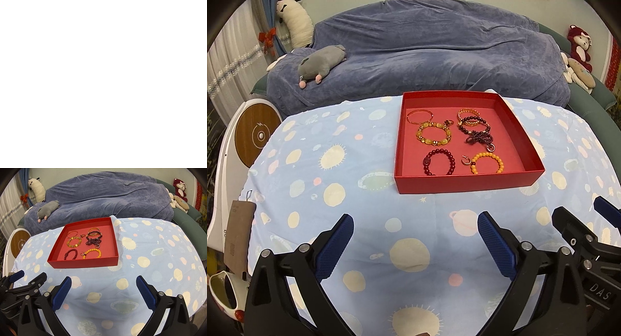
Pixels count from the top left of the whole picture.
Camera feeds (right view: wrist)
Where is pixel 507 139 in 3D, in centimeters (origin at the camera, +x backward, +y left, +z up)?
(-30.0, -20.2, 6.2)

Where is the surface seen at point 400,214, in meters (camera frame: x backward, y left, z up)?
(-0.228, 0.020, -0.068)

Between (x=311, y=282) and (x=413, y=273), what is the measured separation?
168 mm

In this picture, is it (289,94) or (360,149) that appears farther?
(289,94)

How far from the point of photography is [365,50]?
3.167 ft

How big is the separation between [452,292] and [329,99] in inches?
40.83

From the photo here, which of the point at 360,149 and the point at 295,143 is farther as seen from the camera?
the point at 295,143

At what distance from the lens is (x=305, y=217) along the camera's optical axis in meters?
0.228

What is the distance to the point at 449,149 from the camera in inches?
11.54

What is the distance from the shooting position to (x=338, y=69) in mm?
801

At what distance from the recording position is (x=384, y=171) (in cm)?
27.4

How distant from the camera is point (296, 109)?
82.5 cm

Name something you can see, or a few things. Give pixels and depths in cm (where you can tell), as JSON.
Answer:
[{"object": "grey plush", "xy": [321, 63], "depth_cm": 71.9}, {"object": "wooden disc", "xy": [256, 134]}, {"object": "shallow red box", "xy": [468, 185], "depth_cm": 22.1}, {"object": "tablecloth", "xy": [336, 181], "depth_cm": 26.9}, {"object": "blue-grey cover", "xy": [427, 56], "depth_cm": 77.2}, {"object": "thin gold bangle", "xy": [420, 116]}]

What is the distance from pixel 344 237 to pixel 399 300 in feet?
0.470

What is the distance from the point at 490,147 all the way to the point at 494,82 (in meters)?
0.703

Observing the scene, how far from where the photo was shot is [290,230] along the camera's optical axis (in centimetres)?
21.0

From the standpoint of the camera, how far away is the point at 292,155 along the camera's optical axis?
12.74 inches

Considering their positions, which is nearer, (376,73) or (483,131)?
(483,131)
